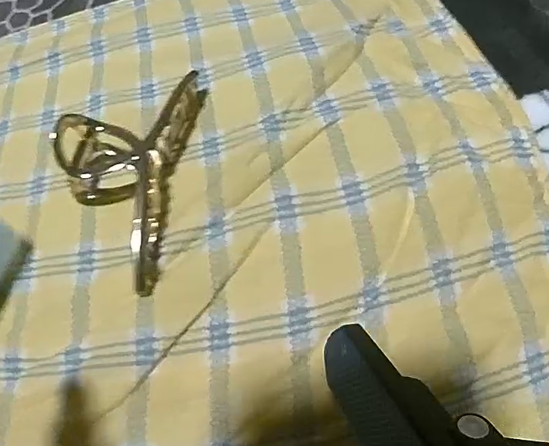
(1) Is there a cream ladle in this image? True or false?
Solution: false
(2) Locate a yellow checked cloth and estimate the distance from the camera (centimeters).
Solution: 303,153, 20.4cm
